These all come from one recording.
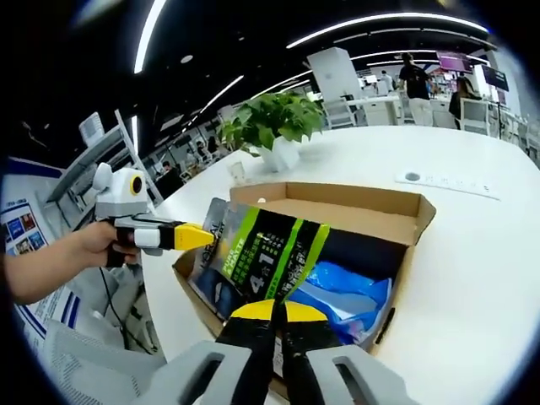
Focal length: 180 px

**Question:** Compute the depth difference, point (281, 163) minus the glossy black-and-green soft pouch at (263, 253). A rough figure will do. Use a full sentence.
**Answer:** Seen from the camera, point (281, 163) lies further off than the glossy black-and-green soft pouch at (263, 253) by about 50 centimetres.

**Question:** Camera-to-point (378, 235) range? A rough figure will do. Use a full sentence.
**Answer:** Point (378, 235) is at a depth of 15 centimetres.

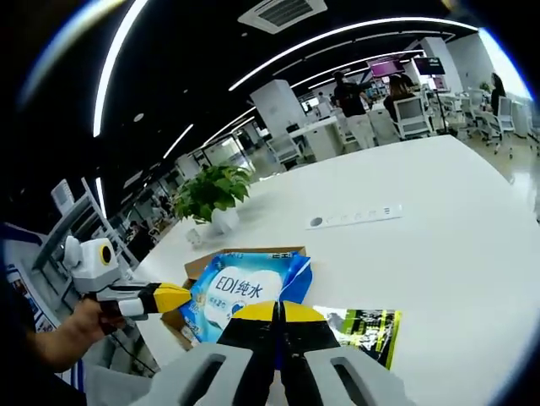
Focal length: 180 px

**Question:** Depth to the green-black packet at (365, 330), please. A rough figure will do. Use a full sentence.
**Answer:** Seen from the camera, the green-black packet at (365, 330) lies at a depth of 22 centimetres.

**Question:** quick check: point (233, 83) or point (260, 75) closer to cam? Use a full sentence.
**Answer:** When point (233, 83) and point (260, 75) are compared by distance to the camera, the closer is point (233, 83).

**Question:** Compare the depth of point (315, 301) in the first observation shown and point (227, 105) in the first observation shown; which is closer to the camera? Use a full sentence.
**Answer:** Of point (315, 301) in the first observation shown and point (227, 105) in the first observation shown, the one in front from the camera's view is point (315, 301) in the first observation shown.

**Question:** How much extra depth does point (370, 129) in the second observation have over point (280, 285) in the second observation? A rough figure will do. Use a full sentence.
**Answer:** Point (370, 129) in the second observation is farther from the camera than point (280, 285) in the second observation by 205 centimetres.

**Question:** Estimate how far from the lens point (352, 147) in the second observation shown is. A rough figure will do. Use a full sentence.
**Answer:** The distance from the camera to point (352, 147) in the second observation shown is 287 centimetres.

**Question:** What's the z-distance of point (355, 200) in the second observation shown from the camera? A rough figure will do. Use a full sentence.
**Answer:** The photo places point (355, 200) in the second observation shown at a depth of 52 centimetres.

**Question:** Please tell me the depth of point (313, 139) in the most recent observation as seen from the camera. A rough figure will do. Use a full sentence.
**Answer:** The distance between the lens and point (313, 139) in the most recent observation is 287 centimetres.

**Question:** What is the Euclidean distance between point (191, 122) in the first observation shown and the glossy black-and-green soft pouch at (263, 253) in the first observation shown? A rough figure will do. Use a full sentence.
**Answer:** The real-world distance between point (191, 122) in the first observation shown and the glossy black-and-green soft pouch at (263, 253) in the first observation shown is approximately 658 centimetres.

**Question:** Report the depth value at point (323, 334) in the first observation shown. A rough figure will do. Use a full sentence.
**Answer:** The distance between the camera and point (323, 334) in the first observation shown comes out to 7 centimetres.

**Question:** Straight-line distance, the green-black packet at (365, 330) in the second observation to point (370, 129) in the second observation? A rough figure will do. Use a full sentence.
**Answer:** The direct distance between the green-black packet at (365, 330) in the second observation and point (370, 129) in the second observation works out to 279 centimetres.

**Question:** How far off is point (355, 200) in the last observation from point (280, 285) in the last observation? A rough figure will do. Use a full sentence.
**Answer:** From point (280, 285) in the last observation to point (355, 200) in the last observation it is 46 centimetres.

